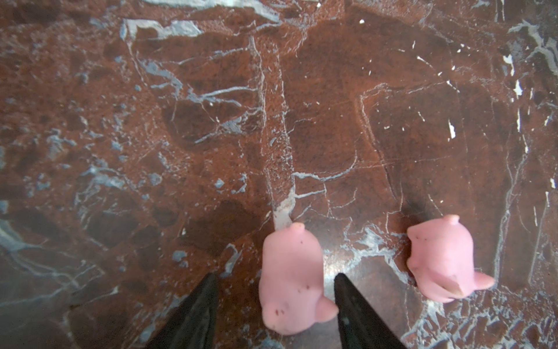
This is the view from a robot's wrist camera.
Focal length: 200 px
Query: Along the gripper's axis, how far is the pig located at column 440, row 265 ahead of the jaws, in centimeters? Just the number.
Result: 1.2
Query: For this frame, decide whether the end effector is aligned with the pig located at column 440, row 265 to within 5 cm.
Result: No.
